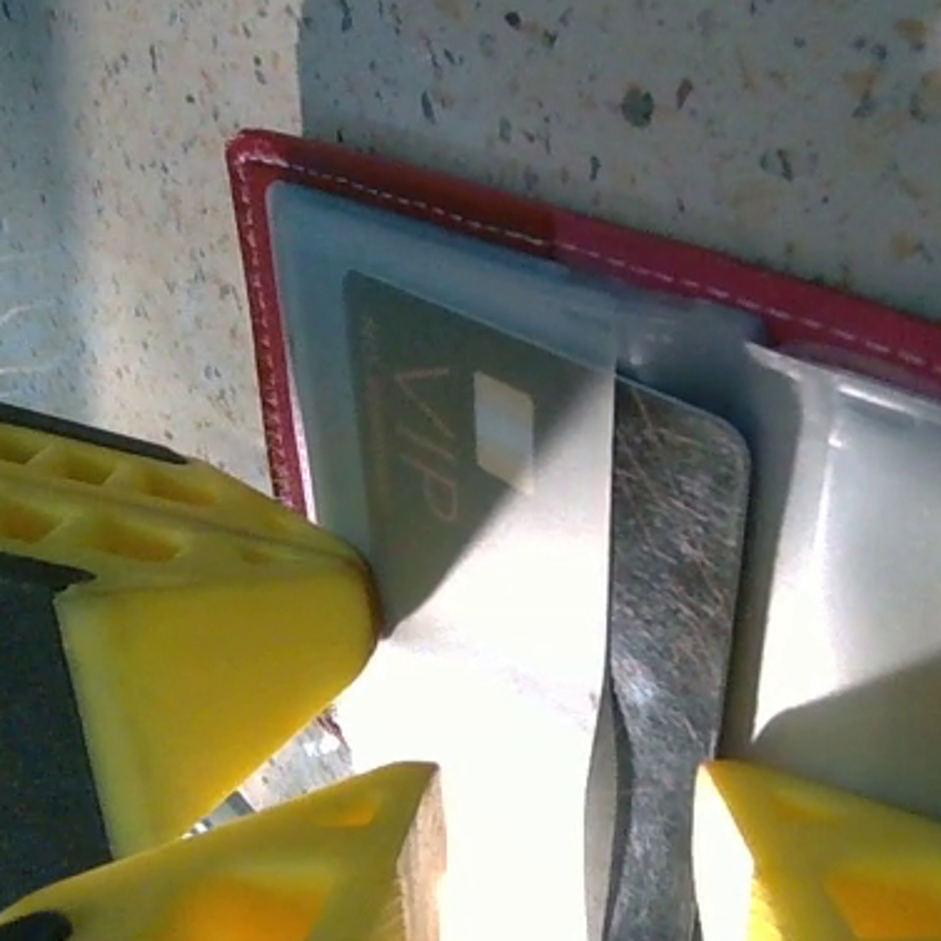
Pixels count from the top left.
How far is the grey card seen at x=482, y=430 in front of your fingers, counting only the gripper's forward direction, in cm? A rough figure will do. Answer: The grey card seen at x=482, y=430 is 3 cm ahead.
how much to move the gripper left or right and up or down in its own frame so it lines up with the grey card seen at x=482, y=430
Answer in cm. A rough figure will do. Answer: Move the gripper 1 cm left and 3 cm up.
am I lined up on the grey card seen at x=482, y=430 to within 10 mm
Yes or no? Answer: no
